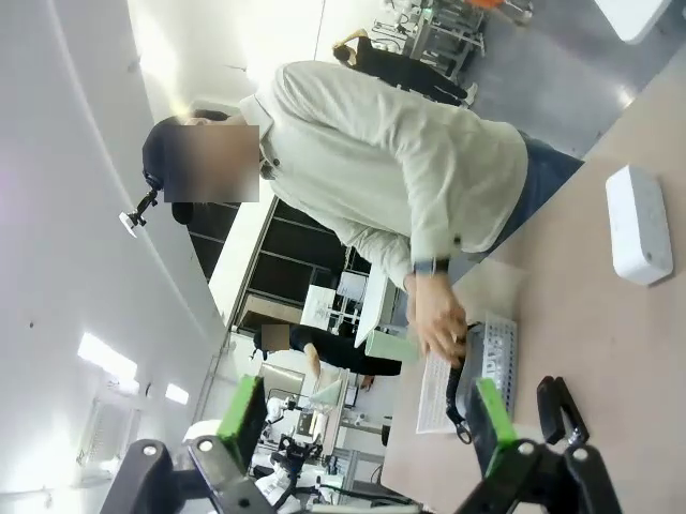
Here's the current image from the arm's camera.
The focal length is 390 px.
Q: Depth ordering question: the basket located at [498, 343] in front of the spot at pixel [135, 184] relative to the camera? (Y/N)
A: Y
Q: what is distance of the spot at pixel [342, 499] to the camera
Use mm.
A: 2023 mm
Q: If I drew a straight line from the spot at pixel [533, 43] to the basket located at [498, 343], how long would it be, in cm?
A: 300.9 cm
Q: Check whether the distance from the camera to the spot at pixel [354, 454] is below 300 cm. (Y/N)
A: Y
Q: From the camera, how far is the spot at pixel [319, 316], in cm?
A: 463.5 cm
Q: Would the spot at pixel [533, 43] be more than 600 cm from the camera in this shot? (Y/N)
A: N
